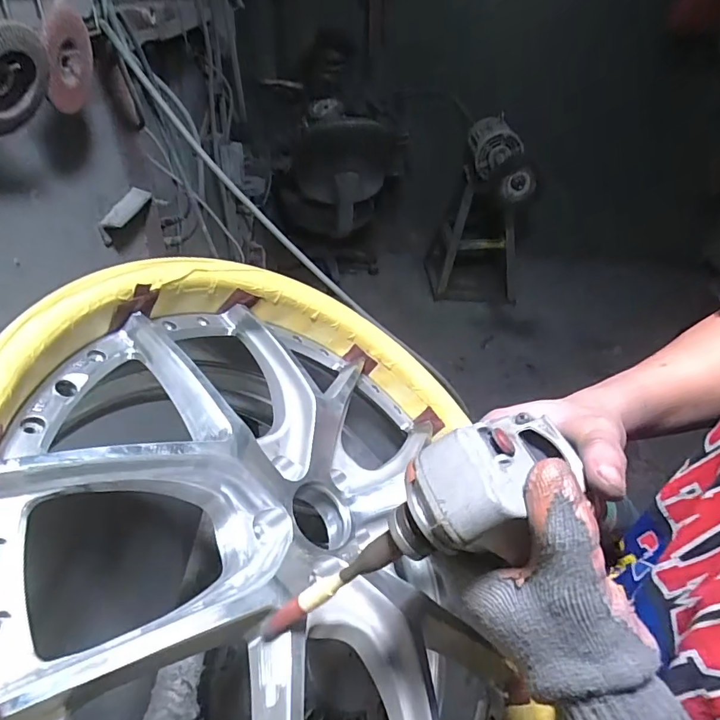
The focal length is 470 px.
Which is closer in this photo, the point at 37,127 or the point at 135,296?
the point at 135,296

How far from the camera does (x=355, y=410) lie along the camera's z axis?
0.622 metres

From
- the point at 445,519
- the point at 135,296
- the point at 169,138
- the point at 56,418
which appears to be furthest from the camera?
the point at 169,138

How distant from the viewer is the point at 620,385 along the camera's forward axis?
326 millimetres

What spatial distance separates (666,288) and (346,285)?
138.5 centimetres

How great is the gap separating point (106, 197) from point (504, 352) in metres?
1.593

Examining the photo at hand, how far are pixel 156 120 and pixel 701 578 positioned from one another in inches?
30.46

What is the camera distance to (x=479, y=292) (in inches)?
81.21

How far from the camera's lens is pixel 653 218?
185.9cm

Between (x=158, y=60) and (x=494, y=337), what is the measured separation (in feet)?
4.998

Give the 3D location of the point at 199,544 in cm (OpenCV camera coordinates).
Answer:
(-17.4, 20.0, 50.8)

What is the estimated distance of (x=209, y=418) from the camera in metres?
0.367

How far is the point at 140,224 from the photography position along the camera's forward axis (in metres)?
0.740

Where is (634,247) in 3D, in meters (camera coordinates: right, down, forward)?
(1.121, -0.459, 1.917)

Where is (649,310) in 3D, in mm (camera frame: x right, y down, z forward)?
(1250, -215, 2025)

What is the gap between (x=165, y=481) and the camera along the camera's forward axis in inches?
12.74

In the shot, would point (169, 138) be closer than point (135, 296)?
No

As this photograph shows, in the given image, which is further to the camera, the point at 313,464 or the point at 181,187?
the point at 181,187

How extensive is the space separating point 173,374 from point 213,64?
964mm

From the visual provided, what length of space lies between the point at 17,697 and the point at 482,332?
6.226 ft

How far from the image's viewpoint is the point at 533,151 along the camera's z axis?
1.595 meters

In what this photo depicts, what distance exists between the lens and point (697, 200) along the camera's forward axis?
72.36 inches

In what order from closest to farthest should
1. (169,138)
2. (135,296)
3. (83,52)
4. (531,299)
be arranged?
(135,296) < (83,52) < (169,138) < (531,299)
